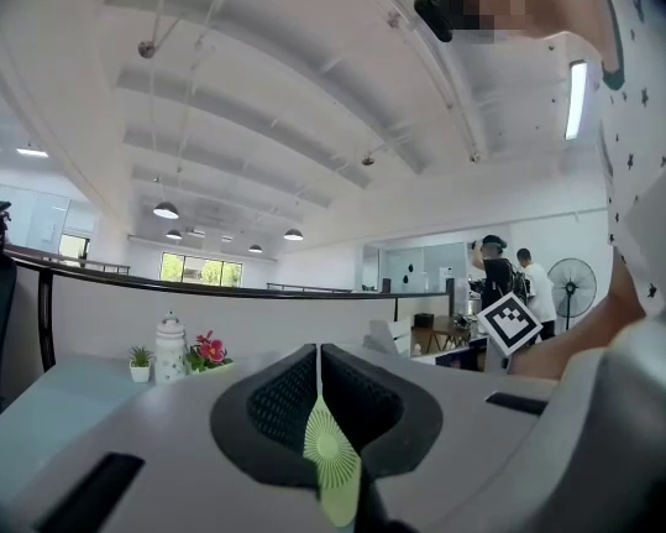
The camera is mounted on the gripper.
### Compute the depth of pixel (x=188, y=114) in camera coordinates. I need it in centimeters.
190.9 cm

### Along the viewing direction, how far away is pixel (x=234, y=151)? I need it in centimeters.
302.1 cm

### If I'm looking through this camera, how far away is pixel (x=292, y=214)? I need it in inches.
219.5 in

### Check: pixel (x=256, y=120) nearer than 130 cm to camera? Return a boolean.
false

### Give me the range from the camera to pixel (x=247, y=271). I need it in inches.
201.2 in

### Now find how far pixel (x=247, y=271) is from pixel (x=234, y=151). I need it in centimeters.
327.4 cm

